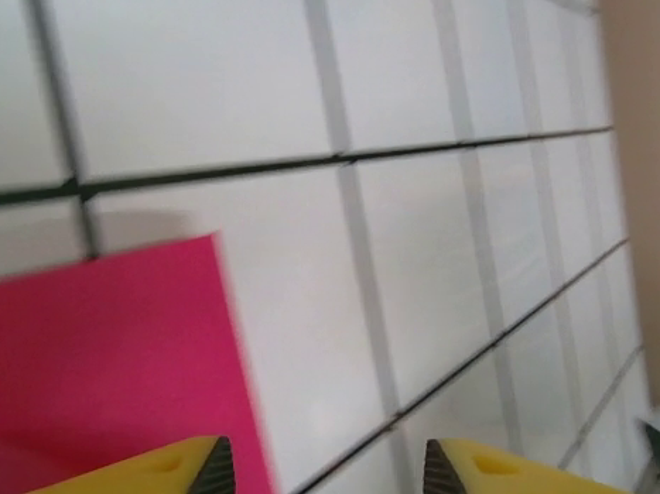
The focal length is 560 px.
* **deeper of the paper plane near (43,356) and pixel (537,443):** Pixel (537,443).
* **extra depth of pixel (485,161) over pixel (272,24):** 11.4 centimeters.
* **pixel (255,134) range from camera:** 17.0 centimeters.
* **farther item, pixel (167,350) vs pixel (506,143):** Pixel (506,143).
* **viewer distance to pixel (205,76):** 15.7 centimeters.
* **pixel (272,24) ↔ the paper plane near (43,356) distance:** 12.2 centimeters.
* **distance between pixel (167,350) and pixel (537,443):** 25.0 centimeters.
